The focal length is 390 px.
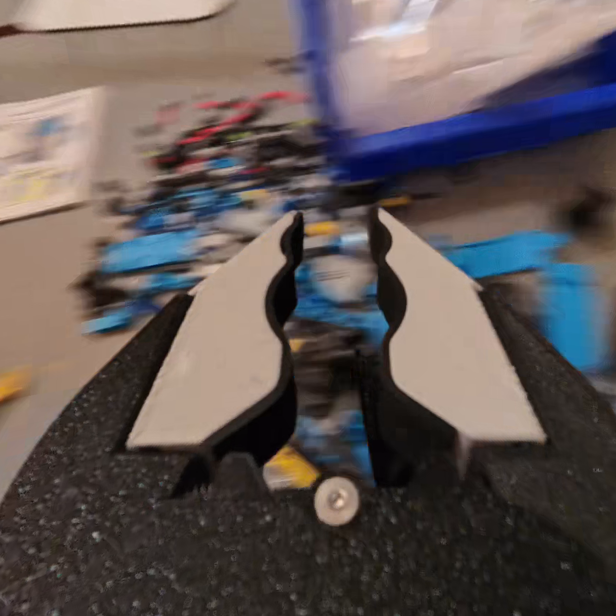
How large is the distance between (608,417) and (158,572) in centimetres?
7.0

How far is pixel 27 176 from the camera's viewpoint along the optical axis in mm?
330

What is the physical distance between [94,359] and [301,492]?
25.4cm

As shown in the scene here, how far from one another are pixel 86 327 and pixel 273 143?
0.606ft

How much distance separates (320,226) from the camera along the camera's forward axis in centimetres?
25.7

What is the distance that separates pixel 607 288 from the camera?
0.709ft

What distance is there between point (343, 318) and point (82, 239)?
21.0cm

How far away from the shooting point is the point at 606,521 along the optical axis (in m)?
0.054

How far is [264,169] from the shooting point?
28.3 centimetres

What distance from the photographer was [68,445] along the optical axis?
70 mm

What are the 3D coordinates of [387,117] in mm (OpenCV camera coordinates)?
(54, -128, 236)

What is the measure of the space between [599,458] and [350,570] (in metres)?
0.042

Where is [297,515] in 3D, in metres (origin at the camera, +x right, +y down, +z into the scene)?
(-0.001, 0.026, 0.055)

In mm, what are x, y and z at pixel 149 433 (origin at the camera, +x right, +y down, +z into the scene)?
(-25, 19, 70)

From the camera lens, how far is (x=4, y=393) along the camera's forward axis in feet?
0.887

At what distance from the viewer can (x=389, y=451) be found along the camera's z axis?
0.214 meters

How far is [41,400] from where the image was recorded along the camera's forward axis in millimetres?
271
